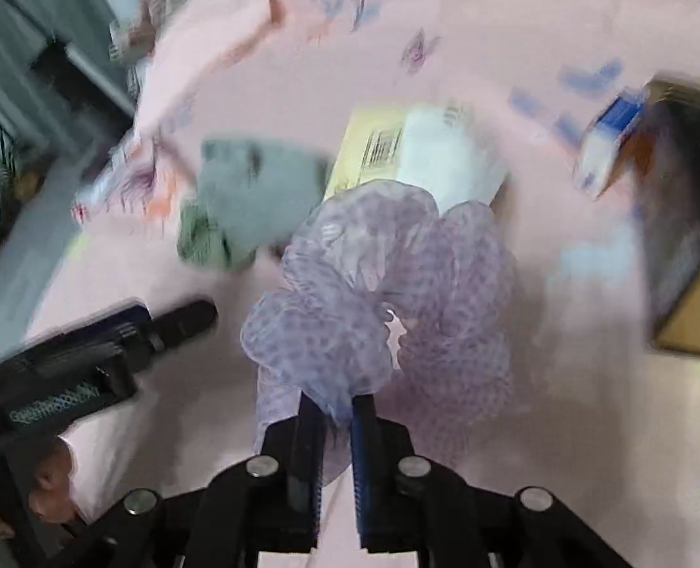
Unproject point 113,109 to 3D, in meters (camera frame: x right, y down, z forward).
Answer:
(-0.835, -0.627, 1.127)

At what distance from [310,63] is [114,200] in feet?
0.977

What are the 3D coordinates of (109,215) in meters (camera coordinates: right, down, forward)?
(-0.276, -0.080, 0.391)

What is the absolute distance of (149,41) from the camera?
59.9 centimetres

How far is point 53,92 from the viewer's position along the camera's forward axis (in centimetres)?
93.5

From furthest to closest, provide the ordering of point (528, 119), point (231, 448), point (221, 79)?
point (221, 79), point (528, 119), point (231, 448)

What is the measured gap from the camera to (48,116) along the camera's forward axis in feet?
4.780

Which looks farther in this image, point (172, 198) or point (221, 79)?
point (221, 79)

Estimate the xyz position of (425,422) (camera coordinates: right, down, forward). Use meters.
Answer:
(0.027, 0.050, 0.135)

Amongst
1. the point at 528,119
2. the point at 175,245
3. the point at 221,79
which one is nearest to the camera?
the point at 528,119

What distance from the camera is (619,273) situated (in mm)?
204

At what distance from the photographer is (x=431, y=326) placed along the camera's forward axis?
132mm

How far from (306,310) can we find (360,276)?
2.0 centimetres

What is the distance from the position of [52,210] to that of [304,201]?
6.280ft

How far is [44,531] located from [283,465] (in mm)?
160

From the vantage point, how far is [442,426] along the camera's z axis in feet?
0.448

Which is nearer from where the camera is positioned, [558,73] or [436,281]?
[436,281]

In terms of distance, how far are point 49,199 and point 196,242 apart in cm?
196.2

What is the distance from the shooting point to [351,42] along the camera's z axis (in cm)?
45.6

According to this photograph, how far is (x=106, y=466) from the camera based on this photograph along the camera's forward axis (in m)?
0.226

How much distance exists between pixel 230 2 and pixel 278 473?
70.3 centimetres

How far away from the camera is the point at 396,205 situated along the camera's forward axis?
0.421ft

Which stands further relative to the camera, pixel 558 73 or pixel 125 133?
pixel 125 133
